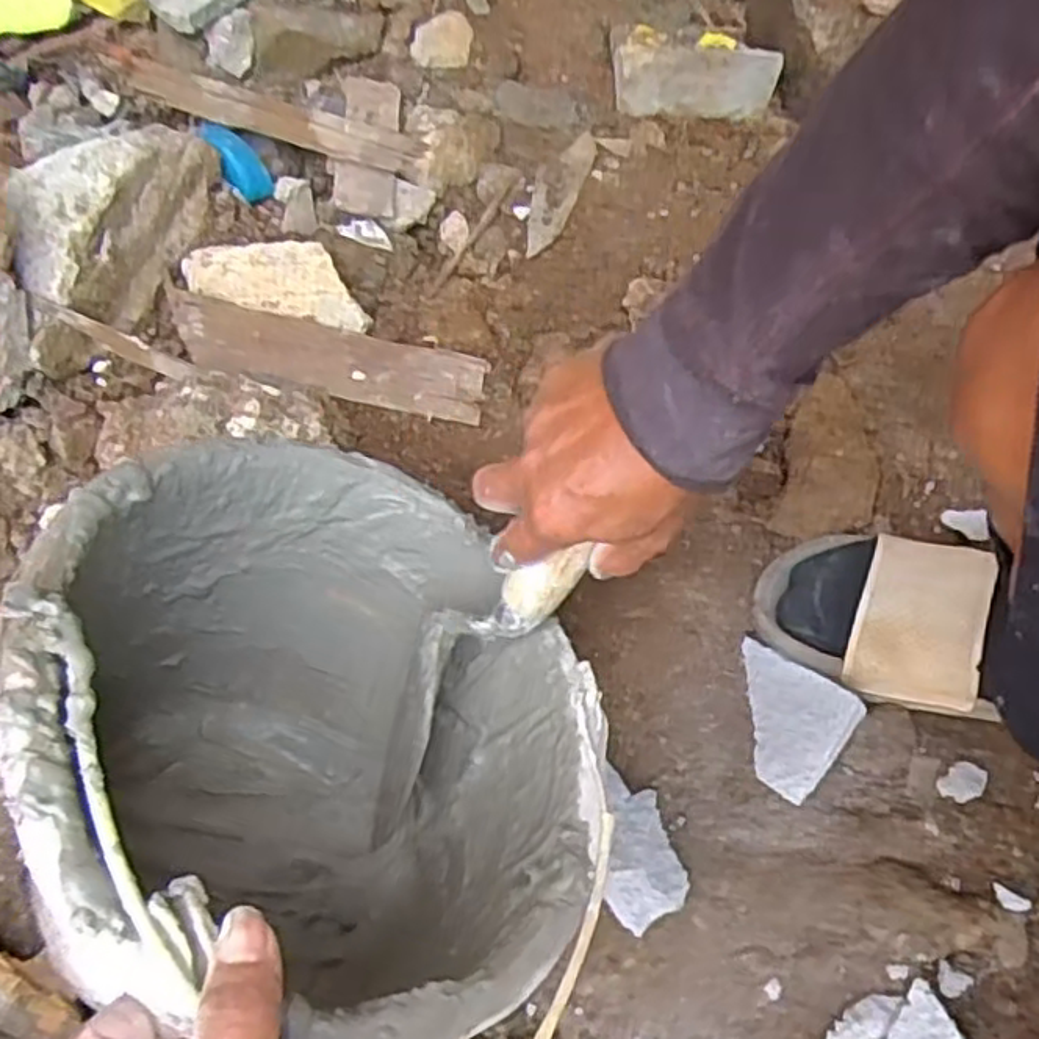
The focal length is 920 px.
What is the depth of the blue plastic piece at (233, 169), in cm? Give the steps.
Opposite edges: (205, 122), (258, 204)
Actual size ≈ 7.0 cm
Size in the image = √((258 − 205)² + (204 − 122)²) = 98 px
Distance = focal length × actual size / size in the image = 920 × 7.0 / 98 = 65.7 cm
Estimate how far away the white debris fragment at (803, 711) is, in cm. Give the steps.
Opposite edges: (741, 644), (866, 714)
Actual size ≈ 9.0 cm
Size in the image = √((866 − 741)² + (714 − 644)²) = 143 px
Distance = focal length × actual size / size in the image = 920 × 9.0 / 143 = 57.9 cm
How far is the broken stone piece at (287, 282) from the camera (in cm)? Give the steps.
Opposite edges: (182, 275), (371, 318)
Actual size ≈ 13.3 cm
Size in the image = √((371 − 182)² + (318 − 275)²) = 194 px
Distance = focal length × actual size / size in the image = 920 × 13.3 / 194 = 63.1 cm
